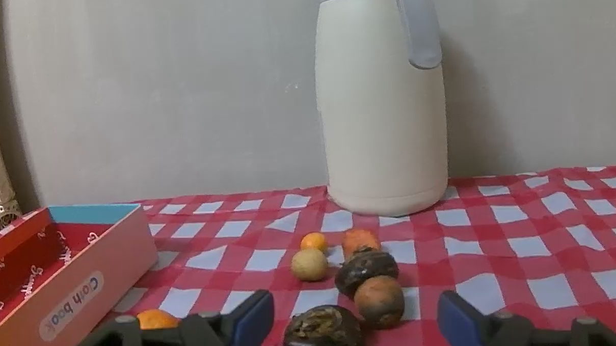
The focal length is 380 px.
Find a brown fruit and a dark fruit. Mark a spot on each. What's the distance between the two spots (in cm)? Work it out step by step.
Brown fruit: at (379, 298), depth ≈ 21.7 cm
Dark fruit: at (322, 338), depth ≈ 19.0 cm
Difference across the image ≈ 3.5 cm
Depth difference = 21.7 − 19.0 = 2.7 cm
Distance = √(difference across the image² + depth difference²) = √(3.5² + 2.7²) = 4.4 cm
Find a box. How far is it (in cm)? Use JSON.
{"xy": [45, 296], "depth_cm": 18.0}
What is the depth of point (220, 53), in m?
0.455
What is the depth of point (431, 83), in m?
0.330
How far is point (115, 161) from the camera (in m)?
0.530
